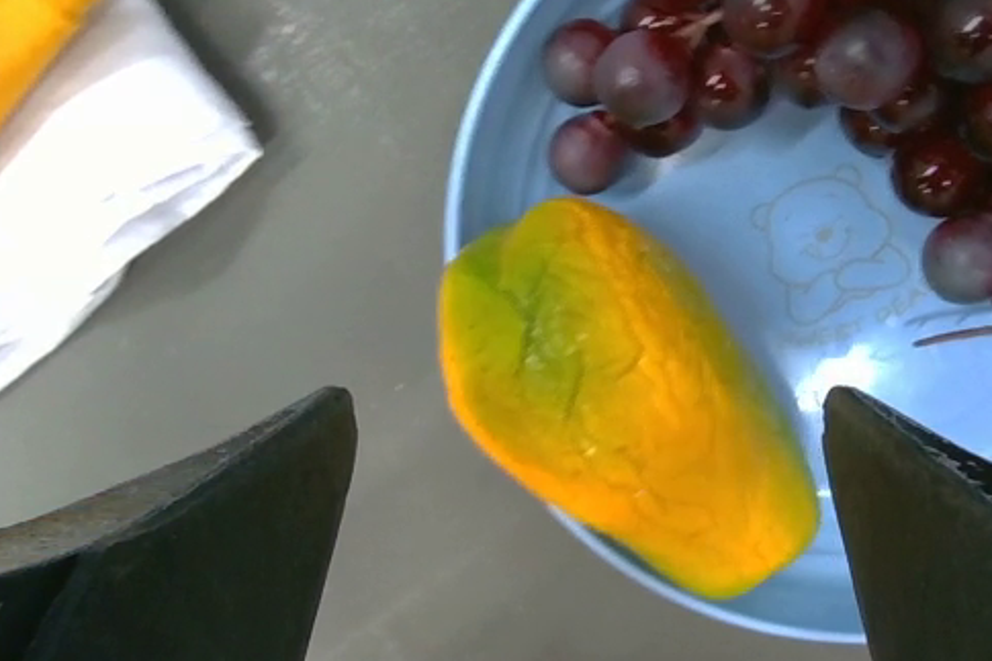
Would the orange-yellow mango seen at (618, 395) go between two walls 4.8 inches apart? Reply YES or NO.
YES

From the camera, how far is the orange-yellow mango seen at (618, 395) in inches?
6.4 inches

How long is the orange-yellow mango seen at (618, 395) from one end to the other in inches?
4.1 inches

